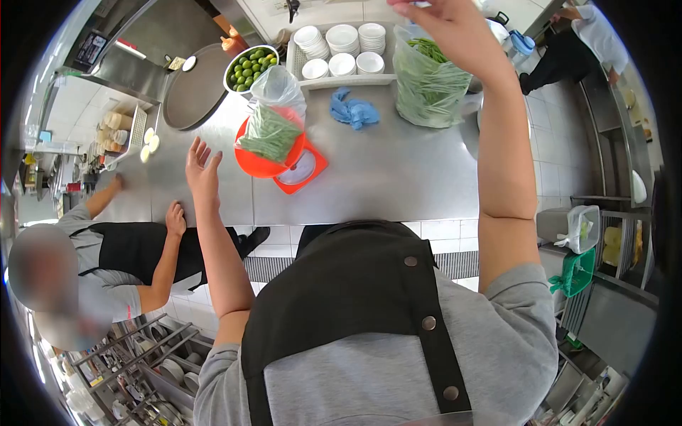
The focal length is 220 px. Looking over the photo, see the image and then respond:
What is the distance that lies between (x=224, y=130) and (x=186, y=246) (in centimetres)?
45.0

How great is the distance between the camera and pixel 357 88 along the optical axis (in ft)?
1.863

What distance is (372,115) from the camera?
519mm

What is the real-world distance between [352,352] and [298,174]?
0.462 m

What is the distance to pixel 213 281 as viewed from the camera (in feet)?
1.163

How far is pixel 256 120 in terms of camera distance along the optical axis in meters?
0.403

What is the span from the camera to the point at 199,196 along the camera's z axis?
340mm

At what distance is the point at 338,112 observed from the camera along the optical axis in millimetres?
540

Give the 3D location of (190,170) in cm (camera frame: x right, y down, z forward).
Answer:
(-27.0, -9.0, 33.3)

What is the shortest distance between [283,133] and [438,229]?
128.8 cm

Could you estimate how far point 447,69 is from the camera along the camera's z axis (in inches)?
11.57

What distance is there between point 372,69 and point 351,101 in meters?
0.114

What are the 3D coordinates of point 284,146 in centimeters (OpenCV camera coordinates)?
(-10.5, -14.6, 41.4)

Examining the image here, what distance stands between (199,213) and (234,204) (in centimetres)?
28.6

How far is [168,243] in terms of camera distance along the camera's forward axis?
23.45 inches

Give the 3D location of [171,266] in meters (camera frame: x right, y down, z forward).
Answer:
(-0.570, 0.164, 0.584)

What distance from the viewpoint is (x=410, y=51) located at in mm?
296
